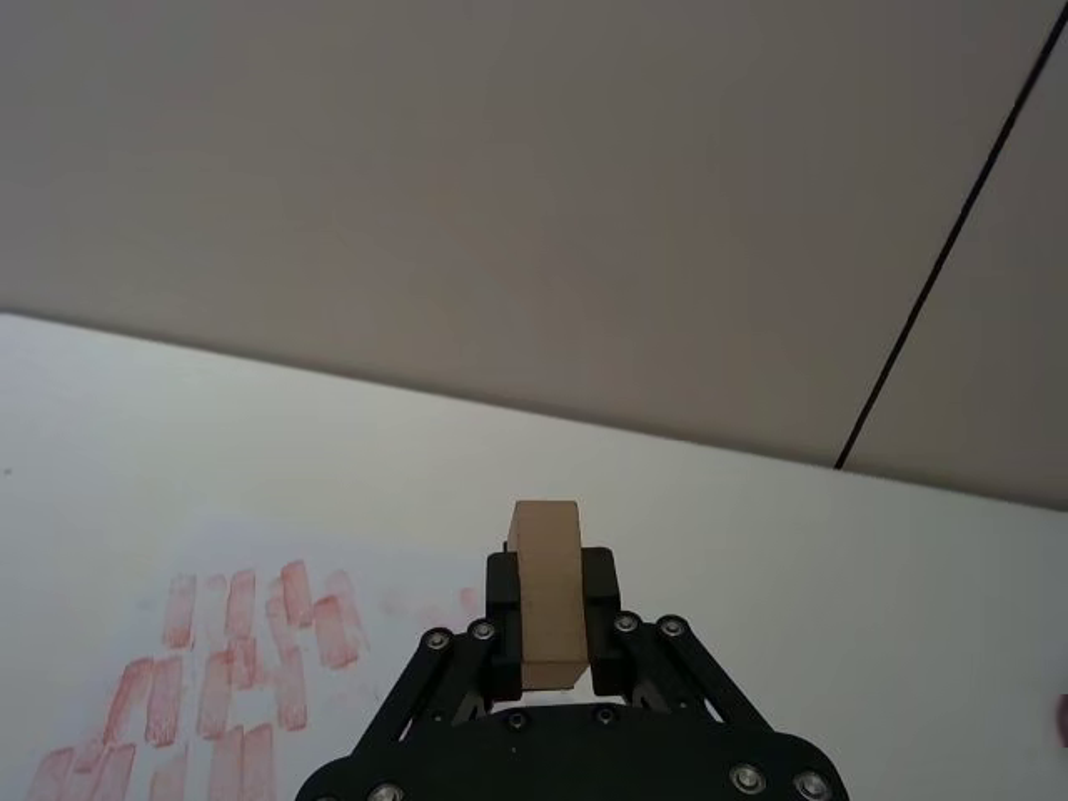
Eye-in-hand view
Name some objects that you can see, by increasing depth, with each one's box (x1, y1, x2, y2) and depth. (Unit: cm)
red object: [242, 724, 277, 801]; 27.6 cm
red object: [197, 651, 232, 739]; 29.5 cm
red object: [145, 656, 182, 748]; 29.6 cm
red object: [103, 657, 154, 744]; 30.0 cm
red object: [275, 647, 307, 731]; 30.7 cm
red object: [230, 637, 257, 689]; 31.4 cm
red object: [314, 596, 357, 669]; 31.9 cm
red object: [265, 579, 297, 656]; 32.0 cm
red object: [225, 569, 255, 637]; 32.8 cm
red object: [162, 574, 195, 649]; 32.8 cm
red object: [202, 574, 227, 652]; 33.0 cm
red object: [280, 561, 312, 627]; 33.7 cm
red object: [325, 571, 364, 632]; 34.4 cm
red object: [459, 587, 482, 619]; 34.4 cm

